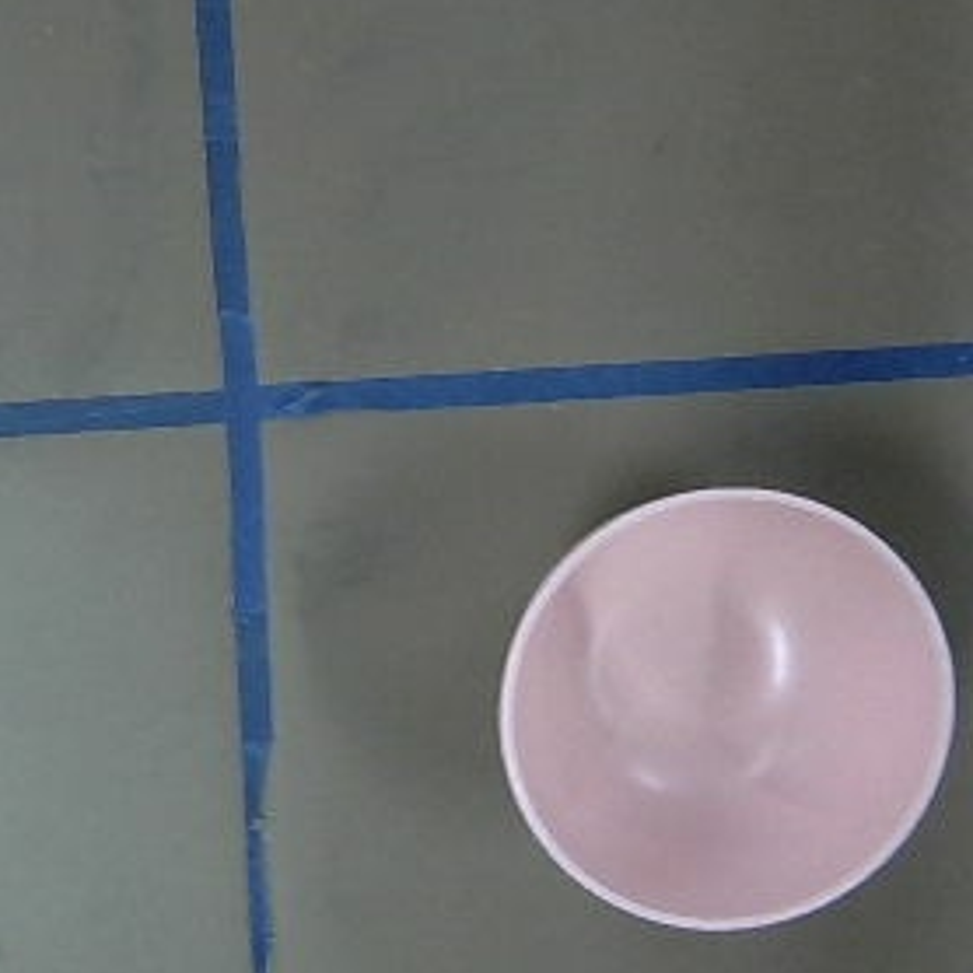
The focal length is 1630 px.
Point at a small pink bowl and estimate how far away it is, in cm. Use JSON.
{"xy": [729, 694], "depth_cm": 48.1}
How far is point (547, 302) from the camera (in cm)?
47.2
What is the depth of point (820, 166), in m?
0.468
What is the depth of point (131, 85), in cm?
46.3
